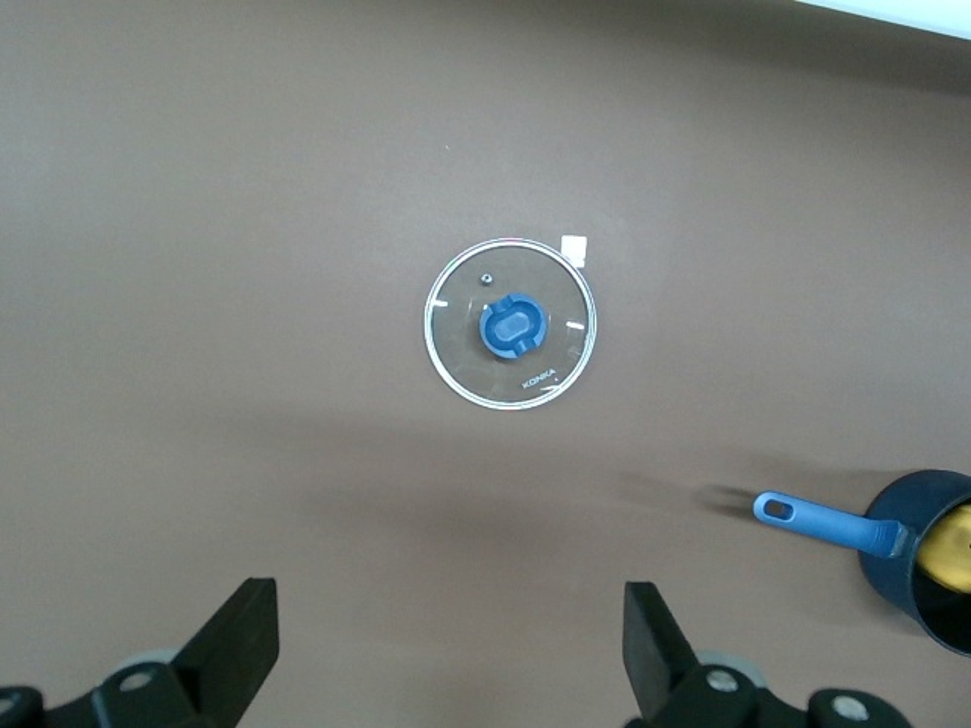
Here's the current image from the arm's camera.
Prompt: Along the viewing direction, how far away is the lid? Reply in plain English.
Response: The distance between the lens and the lid is 540 millimeters.

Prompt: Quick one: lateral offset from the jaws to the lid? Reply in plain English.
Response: Centering the tool tip on the lid calls for a sideways translation of 30 millimeters to the right.

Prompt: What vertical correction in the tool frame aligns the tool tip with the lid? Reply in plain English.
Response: In the eye-in-hand camera, the up/down gap between the gripper's aim and the lid is 70 millimeters up.

